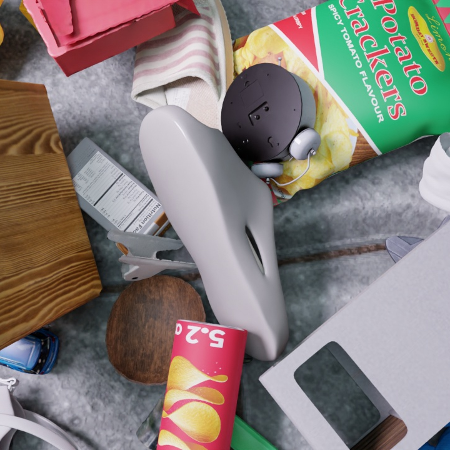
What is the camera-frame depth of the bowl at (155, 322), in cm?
59.4
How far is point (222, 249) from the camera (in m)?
0.52
